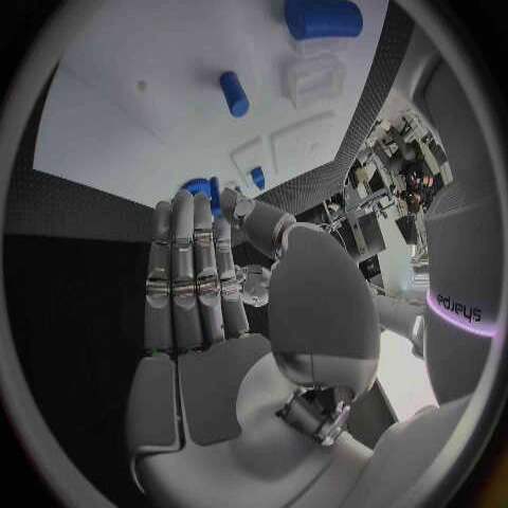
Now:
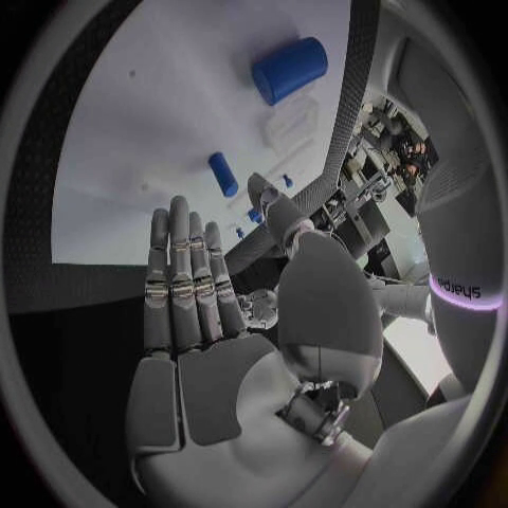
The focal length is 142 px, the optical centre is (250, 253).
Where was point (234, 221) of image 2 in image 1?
[234, 178]
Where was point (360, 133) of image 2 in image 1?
[373, 148]
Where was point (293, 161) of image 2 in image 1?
[309, 128]
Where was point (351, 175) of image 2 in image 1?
[357, 183]
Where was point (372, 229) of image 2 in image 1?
[368, 241]
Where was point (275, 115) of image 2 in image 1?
[300, 62]
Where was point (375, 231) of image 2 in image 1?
[371, 244]
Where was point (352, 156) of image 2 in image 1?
[362, 165]
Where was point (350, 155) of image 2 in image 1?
[360, 163]
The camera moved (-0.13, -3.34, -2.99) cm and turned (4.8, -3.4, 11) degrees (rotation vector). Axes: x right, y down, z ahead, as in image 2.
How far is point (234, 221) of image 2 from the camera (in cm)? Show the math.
Match in image 1: (234, 178)
Lens distortion: too large to triangulate
Depth ≈ 28.8 cm
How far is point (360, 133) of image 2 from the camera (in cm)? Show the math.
Match in image 1: (373, 148)
Lens distortion: too large to triangulate
Depth ≈ 141.6 cm
